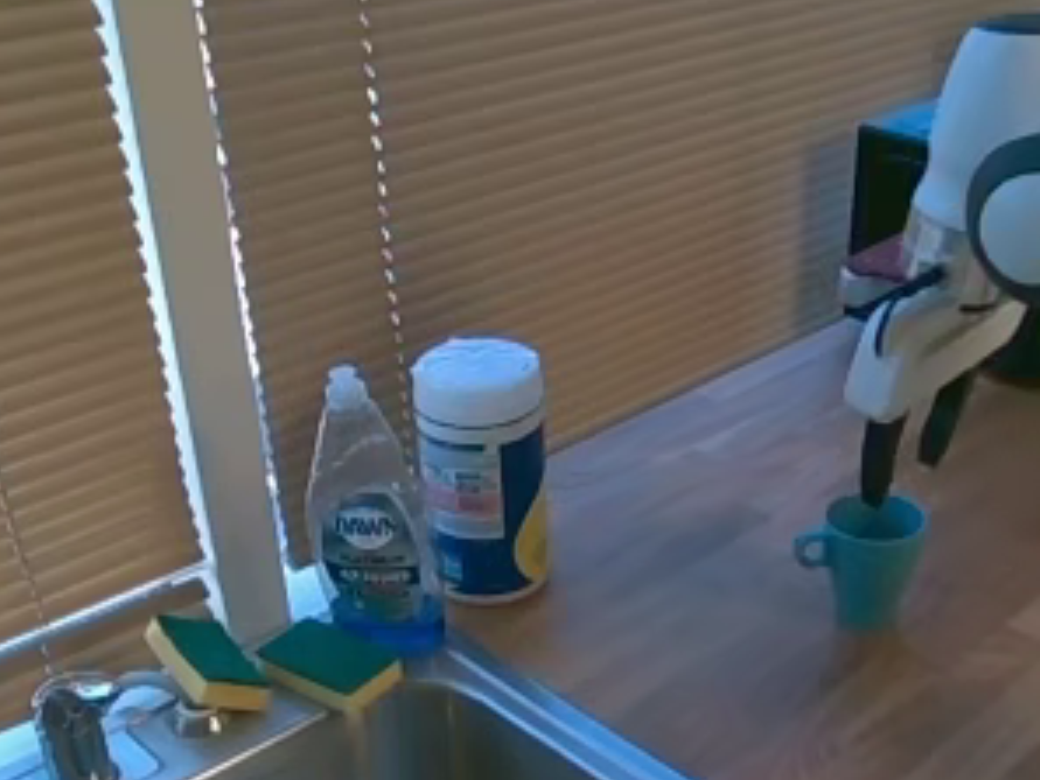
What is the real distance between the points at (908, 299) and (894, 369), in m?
0.05
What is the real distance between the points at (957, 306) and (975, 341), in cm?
6.5
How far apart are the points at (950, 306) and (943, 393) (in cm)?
13.6
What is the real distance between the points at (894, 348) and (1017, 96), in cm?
17.0
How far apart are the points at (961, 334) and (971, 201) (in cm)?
17.6
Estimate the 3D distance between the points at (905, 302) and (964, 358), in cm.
11.1
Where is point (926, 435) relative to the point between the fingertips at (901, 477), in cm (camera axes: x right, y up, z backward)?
2.3, 3.3, -1.8
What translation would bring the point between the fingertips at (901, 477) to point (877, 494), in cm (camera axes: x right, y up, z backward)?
-2.7, -1.4, 4.1
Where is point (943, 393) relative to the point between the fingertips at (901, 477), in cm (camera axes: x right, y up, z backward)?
3.0, 6.3, 0.7
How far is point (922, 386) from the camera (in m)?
0.97
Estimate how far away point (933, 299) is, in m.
0.94
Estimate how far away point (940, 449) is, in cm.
108.9
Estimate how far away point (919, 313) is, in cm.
92.0
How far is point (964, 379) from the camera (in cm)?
105.0
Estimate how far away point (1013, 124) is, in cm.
86.6
